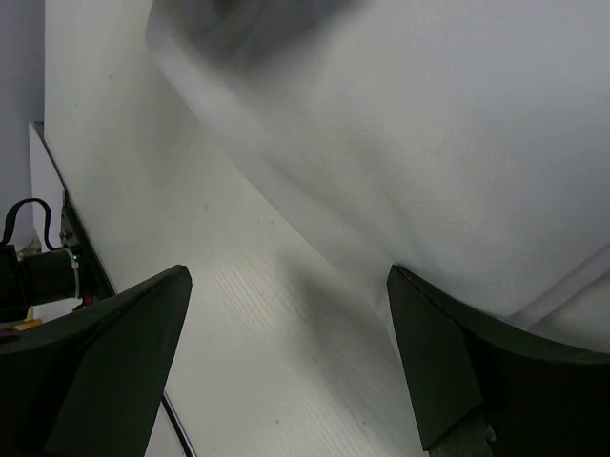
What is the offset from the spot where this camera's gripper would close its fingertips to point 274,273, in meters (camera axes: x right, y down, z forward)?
(-0.011, 0.005, 0.055)

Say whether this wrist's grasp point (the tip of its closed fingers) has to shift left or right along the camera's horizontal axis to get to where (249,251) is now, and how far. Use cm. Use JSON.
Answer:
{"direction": "left", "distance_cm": 2.6}

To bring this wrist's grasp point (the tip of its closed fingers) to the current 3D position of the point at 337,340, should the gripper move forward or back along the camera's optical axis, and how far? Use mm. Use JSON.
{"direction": "forward", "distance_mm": 27}

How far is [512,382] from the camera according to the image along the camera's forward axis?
6.4 cm

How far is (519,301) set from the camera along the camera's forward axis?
0.12m

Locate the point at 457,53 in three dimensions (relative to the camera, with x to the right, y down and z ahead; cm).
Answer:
(5.0, -5.9, 12.1)

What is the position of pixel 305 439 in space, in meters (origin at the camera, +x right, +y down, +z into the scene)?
(0.000, 0.113, 0.204)

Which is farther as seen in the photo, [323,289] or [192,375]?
[192,375]

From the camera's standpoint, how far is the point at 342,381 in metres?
0.18

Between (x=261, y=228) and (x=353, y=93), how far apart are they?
0.09 metres

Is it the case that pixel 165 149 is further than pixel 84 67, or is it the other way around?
pixel 84 67

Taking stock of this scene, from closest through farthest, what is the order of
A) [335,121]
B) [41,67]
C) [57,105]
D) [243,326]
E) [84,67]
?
[335,121], [243,326], [84,67], [57,105], [41,67]

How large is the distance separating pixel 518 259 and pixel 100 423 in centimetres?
12.3

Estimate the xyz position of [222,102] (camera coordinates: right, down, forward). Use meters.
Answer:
(-0.049, -0.077, 0.218)

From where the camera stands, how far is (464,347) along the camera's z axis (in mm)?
82

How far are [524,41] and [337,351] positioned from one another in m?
0.14

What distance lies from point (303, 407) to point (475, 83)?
0.17 metres

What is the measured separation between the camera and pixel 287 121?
0.596ft

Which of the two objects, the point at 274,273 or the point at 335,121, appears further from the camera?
the point at 274,273

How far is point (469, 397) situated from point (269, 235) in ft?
0.46

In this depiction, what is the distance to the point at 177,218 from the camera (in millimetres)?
279

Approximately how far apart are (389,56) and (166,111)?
7.42 inches

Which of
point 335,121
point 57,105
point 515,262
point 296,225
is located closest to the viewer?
point 515,262

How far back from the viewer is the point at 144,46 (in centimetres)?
28.2

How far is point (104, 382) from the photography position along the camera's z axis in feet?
0.28

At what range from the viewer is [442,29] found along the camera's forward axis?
12.3 centimetres

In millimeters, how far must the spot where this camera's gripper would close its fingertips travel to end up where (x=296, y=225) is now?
43
